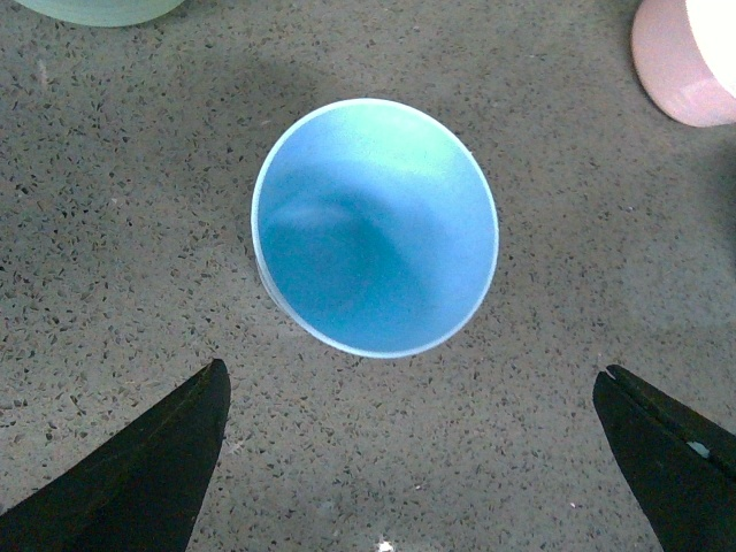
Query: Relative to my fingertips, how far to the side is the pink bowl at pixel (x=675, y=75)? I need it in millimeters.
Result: The side-to-side move that centers the gripper on the pink bowl at pixel (x=675, y=75) is 180mm to the right.
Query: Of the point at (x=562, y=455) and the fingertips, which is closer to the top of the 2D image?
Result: The fingertips are nearer the top of the 2D image than the point at (x=562, y=455).
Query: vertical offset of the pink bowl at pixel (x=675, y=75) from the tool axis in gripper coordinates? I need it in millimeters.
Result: For the arm to point straight at the pink bowl at pixel (x=675, y=75), its up/down shift in gripper coordinates is 40mm up.
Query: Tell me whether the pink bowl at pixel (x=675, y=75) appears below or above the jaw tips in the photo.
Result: The pink bowl at pixel (x=675, y=75) appears above the jaw tips in the photo.
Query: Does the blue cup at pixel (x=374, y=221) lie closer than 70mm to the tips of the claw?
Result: no
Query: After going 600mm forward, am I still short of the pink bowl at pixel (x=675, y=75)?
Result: no
